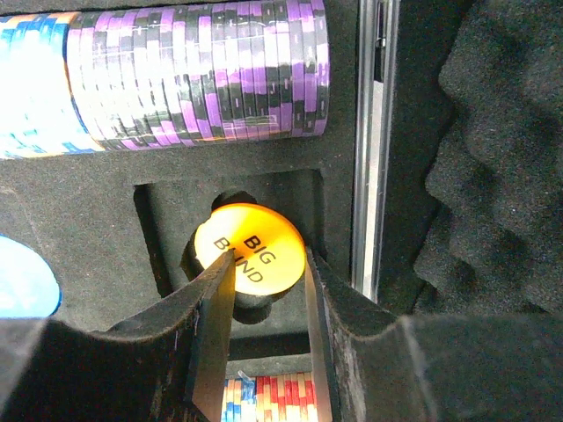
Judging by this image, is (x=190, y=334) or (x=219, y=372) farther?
(x=219, y=372)

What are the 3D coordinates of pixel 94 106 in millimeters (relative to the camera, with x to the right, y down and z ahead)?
(-50, -28, 91)

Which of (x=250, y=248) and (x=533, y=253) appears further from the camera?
(x=250, y=248)

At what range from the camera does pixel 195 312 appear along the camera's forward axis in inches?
3.31

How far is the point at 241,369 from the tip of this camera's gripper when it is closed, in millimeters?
60

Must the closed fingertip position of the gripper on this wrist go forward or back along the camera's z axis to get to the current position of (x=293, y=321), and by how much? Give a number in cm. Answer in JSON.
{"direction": "forward", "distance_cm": 1.8}

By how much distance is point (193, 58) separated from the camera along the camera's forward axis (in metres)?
0.088

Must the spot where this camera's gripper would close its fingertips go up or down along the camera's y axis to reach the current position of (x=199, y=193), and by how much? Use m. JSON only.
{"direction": "up", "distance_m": 0.027}

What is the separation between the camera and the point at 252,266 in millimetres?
147

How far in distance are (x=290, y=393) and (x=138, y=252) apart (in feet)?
0.318

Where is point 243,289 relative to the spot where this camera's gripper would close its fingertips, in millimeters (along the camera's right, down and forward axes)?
(-12, 14, 3)

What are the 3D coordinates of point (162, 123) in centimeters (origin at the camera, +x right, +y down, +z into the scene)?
(-3.4, -2.5, 9.5)

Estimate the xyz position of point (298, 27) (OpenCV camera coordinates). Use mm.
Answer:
(4, -48, 89)

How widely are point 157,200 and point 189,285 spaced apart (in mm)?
45

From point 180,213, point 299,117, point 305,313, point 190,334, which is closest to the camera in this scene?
point 190,334

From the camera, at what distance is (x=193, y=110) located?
93 millimetres

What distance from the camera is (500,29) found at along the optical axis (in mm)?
82

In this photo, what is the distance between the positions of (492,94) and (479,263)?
0.050 meters

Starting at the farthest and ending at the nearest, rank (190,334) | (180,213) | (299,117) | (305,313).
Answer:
(305,313)
(180,213)
(299,117)
(190,334)

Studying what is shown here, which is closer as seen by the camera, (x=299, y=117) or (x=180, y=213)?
(x=299, y=117)

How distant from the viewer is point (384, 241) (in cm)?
12.6

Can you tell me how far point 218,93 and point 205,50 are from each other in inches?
0.43

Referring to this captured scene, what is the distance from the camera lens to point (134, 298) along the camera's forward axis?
14.1 centimetres

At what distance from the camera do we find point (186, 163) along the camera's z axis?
0.116m

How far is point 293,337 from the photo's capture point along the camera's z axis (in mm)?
170

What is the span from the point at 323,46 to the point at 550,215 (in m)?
0.071

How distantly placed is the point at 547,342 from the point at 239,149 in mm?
98
